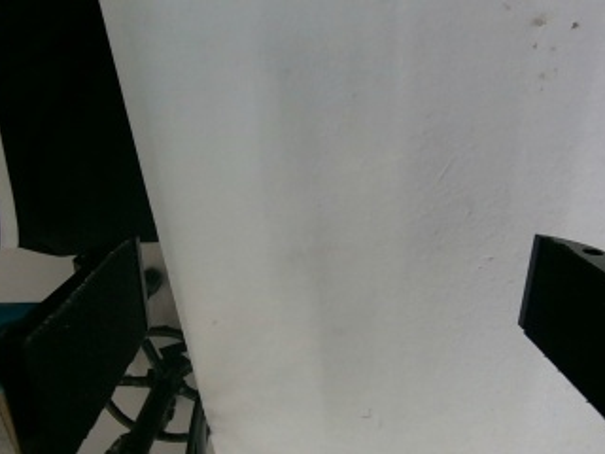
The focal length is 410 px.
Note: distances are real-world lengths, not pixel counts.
[INFO] range the point at column 409, row 192 to the point at column 193, row 301: 127 mm.
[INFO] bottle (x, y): Bottle not visible.
[INFO] pixel of the worktop: column 418, row 190
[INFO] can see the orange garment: 0.
